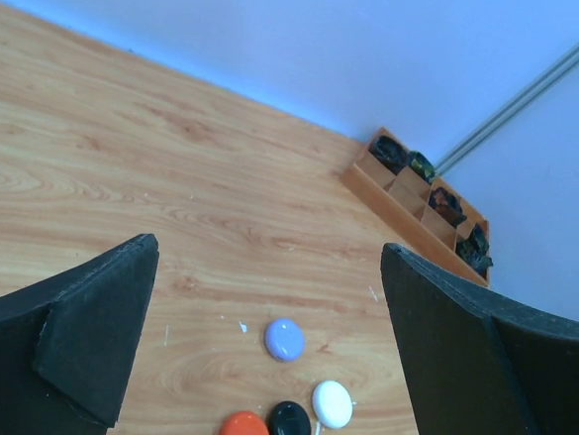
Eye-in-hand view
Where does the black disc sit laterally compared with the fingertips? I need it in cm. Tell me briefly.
2.0 cm right, more or less.
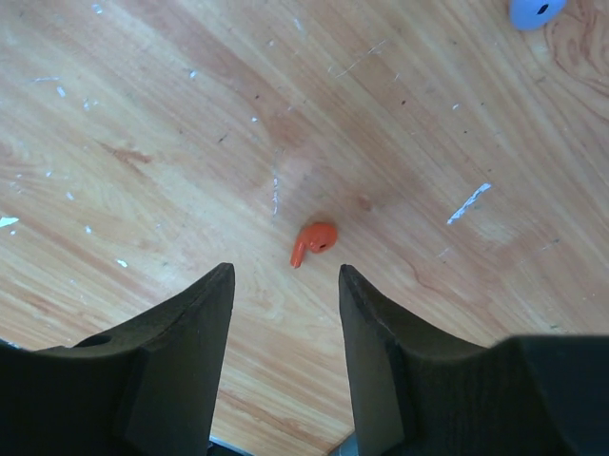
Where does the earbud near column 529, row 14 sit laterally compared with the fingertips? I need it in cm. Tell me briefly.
8.1 cm right, more or less.
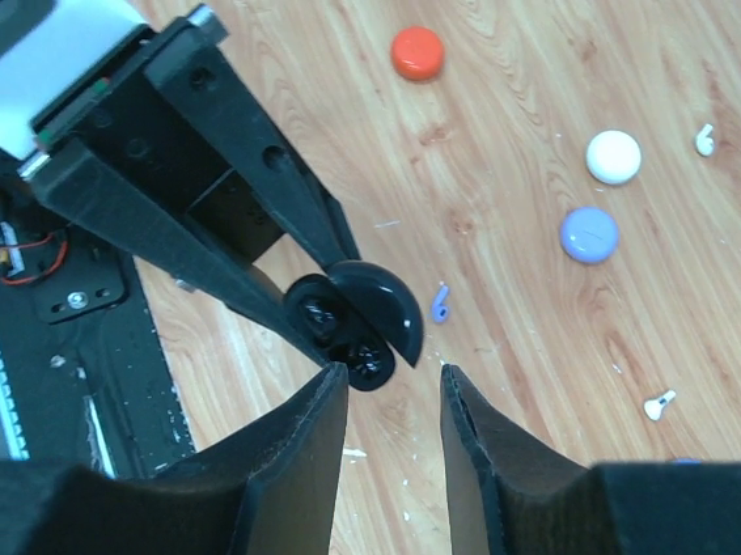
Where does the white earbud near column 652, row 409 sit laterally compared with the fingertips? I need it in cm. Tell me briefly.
21.0 cm right, more or less.
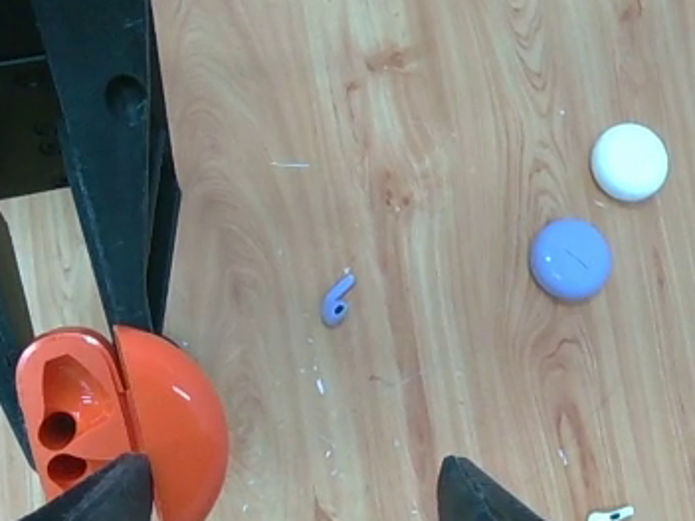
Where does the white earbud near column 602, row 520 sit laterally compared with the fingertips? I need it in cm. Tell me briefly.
16.8 cm right, more or less.
